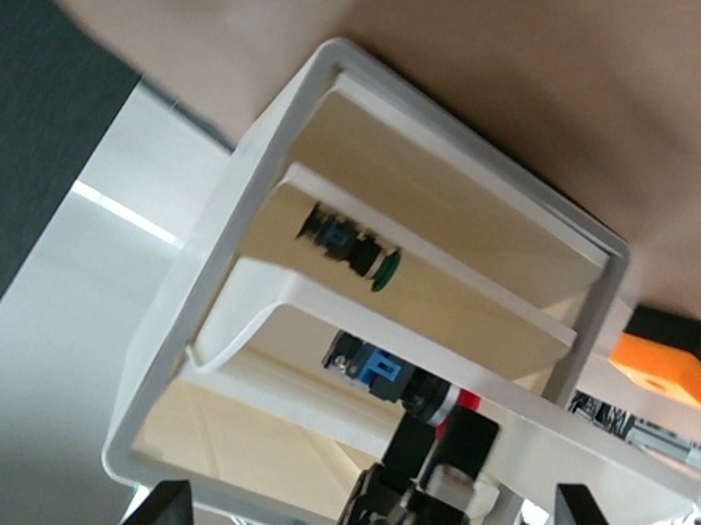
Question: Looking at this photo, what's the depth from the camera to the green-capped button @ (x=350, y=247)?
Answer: 464 mm

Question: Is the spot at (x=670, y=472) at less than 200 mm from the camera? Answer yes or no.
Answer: No

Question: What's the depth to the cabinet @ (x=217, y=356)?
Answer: 321 mm

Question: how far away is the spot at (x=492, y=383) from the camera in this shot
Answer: 304 mm

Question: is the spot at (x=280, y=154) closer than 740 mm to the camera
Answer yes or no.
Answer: Yes

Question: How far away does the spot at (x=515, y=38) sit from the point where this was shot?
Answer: 299 mm

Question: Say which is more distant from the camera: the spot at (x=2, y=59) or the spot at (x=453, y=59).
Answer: The spot at (x=2, y=59)

